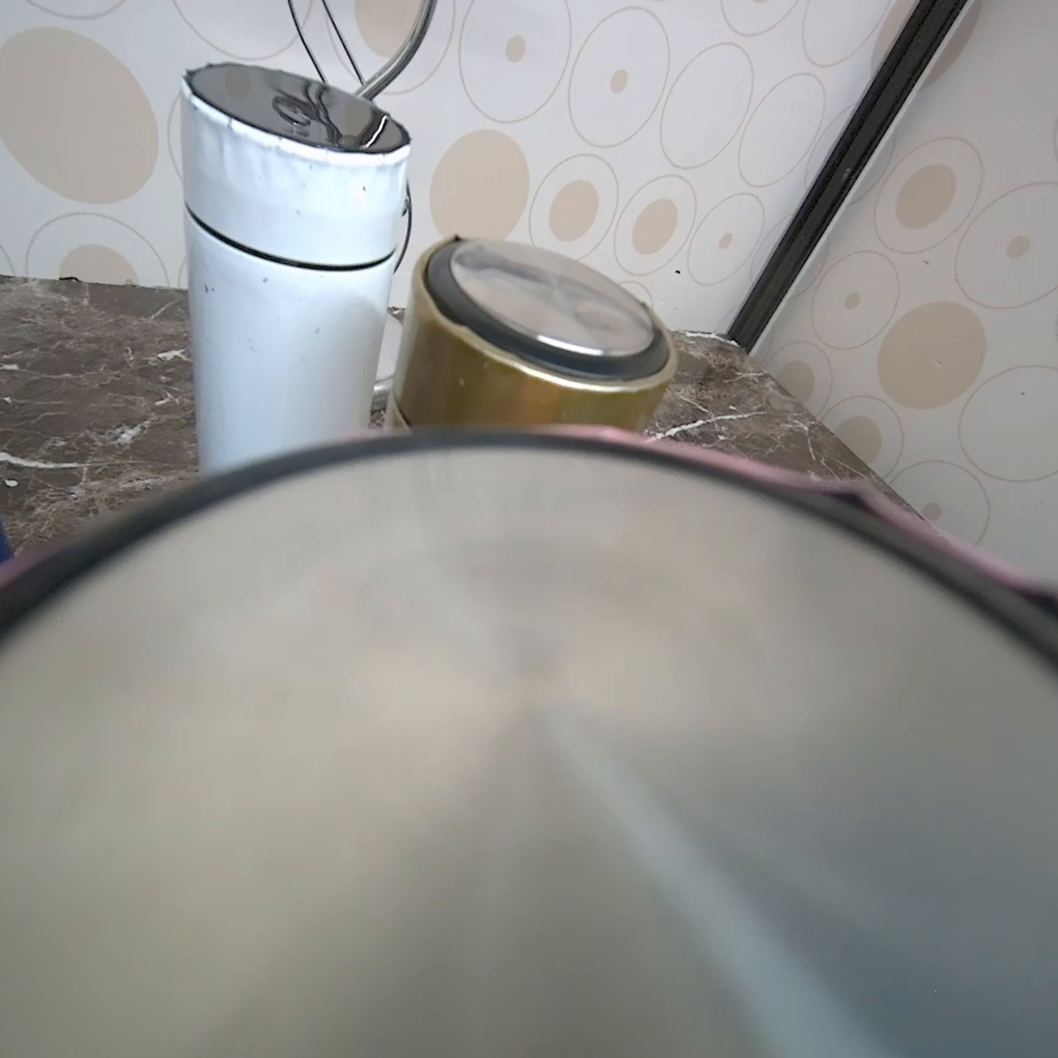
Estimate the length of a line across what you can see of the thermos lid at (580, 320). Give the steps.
Physical size ≈ 5.5 cm
Edges: (430, 263), (667, 354)
Size in pixels = sqrt((667 - 430)^2 + (354 - 263)^2) = 254 px
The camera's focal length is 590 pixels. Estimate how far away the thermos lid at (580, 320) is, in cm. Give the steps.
Distance from the camera = focal length * physical size / size in pixels = 590 * 5.5 / 254 = 12.8 cm
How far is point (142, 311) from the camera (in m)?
0.464
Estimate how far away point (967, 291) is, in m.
0.605
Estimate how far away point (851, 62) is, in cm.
61.7
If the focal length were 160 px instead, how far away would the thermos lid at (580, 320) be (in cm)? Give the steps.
Distance from the camera = focal length * physical size / size in pixels = 160 * 5.5 / 254 = 3.5 cm
